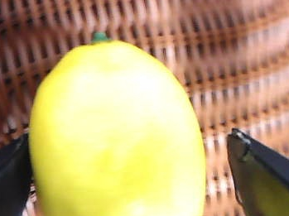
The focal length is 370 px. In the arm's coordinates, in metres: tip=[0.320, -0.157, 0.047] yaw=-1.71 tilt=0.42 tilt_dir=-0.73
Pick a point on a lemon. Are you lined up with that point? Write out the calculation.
Lemon: at (118, 153)
Where the gripper would land: (132, 142)
Offset right in the image ≈ -0.009 m
Offset up in the image ≈ 0.003 m
Image right, in the arm's axes = (cos(yaw), sin(yaw)) = (cos(-1.71), sin(-1.71)) = (-0.139, -0.990)
Image up, in the arm's axes = (-sin(yaw), cos(yaw)) = (0.990, -0.139)
Move = offset right × image right + offset up × image up = -0.009 × (-0.139, -0.990) + 0.003 × (0.990, -0.139) = (0.004, 0.008) m
Goal = tip + move = (0.320, -0.157) + (0.004, 0.008) = (0.324, -0.149) m
Distance to move = √(0.004² + 0.008²) = 0.009 m
Lined up (within 0.02 m)? 0.009 < 0.02, so yes
